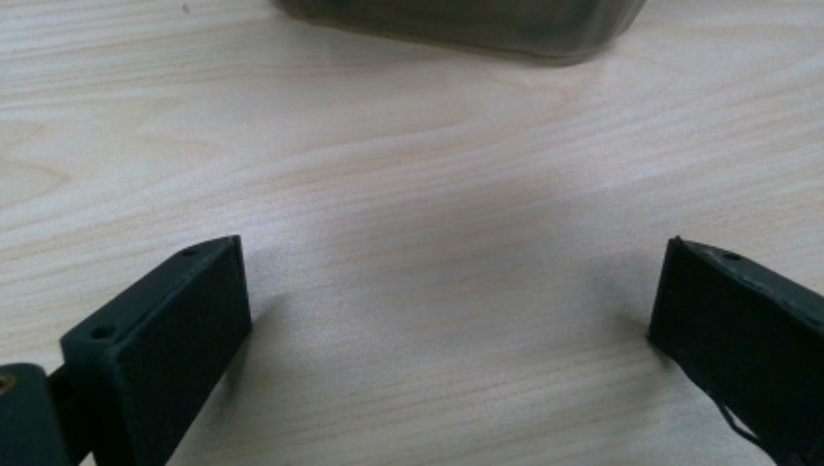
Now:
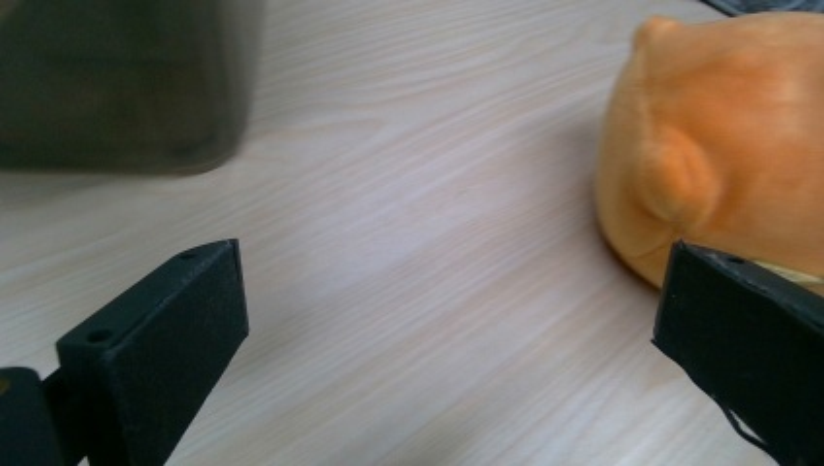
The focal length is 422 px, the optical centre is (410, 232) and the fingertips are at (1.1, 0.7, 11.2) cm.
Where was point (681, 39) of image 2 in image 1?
out of view
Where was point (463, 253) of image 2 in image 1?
out of view
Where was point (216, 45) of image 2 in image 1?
out of view
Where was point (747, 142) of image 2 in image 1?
out of view
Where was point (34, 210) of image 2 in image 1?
[367, 78]
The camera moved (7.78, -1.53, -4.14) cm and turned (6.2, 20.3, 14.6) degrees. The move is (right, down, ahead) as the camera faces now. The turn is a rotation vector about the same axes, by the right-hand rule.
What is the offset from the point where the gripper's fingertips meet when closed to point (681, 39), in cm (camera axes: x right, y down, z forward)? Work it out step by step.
Match in image 1: out of view, so can't triangulate
Estimated depth ≈ 18.7 cm
Right of the camera ≈ 12.2 cm
Down from the camera ≈ -8.6 cm
From the fingertips = (right, down, depth) - fingertips = (12.2, -8.6, 18.7) - (1.1, 0.7, 11.2) = (11.1, -9.3, 7.5) cm
If I closed now, would that point be between the fingertips? no
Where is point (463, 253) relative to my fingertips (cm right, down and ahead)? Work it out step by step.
Match in image 1: out of view, so can't triangulate
Estimated depth ≈ 18.2 cm
Right of the camera = (x - centre x) · depth / focal length = (463 - 410) · 18.2 / 422 = 2.3 cm
Down from the camera = (y - centre y) · depth / focal length = (253 - 232) · 18.2 / 422 = 0.9 cm
From the fingertips = (right, down, depth) - fingertips = (2.3, 0.9, 18.2) - (1.1, 0.7, 11.2) = (1.2, 0.2, 7.0) cm
If I closed now, would that point be between the fingertips? no
